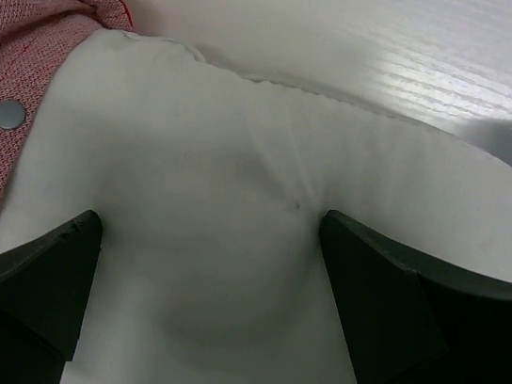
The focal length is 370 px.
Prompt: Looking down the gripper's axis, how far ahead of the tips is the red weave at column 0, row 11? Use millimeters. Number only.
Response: 56

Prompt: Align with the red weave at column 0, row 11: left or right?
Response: left

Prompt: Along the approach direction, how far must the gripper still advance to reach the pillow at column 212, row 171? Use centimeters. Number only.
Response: 1.3

